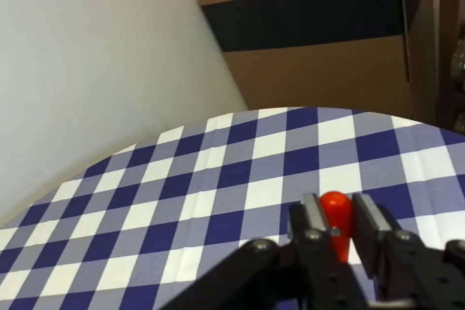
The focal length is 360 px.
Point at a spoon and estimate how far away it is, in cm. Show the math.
Pixel: (338, 217)
Edges: (332, 191), (349, 247)
Span in pixels = sqrt((349 - 332)**2 + (247 - 191)**2) = 59 px
Real span ~ 2.8 cm
Depth = focal length * real span / span in pixels = 360 * 2.8 / 59 = 17.1 cm
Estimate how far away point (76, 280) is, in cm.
42.7
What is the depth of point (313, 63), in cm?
98.0
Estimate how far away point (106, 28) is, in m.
0.778
